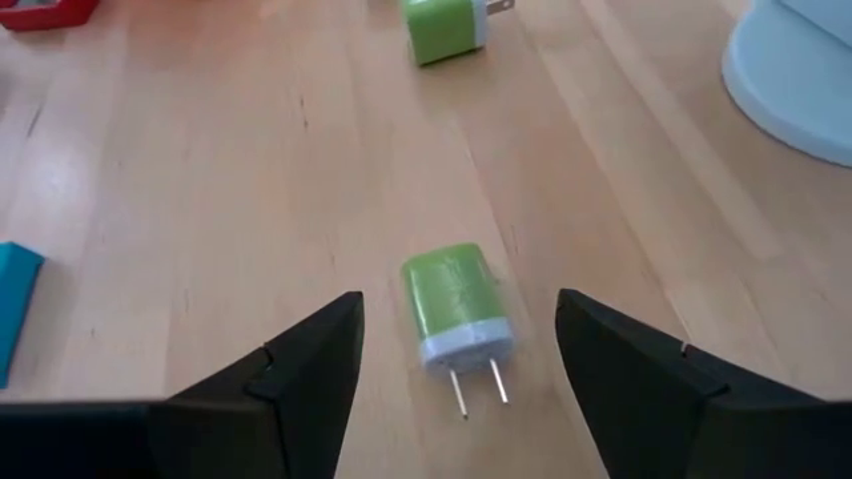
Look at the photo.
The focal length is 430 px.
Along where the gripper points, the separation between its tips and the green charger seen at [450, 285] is 2.4 centimeters.
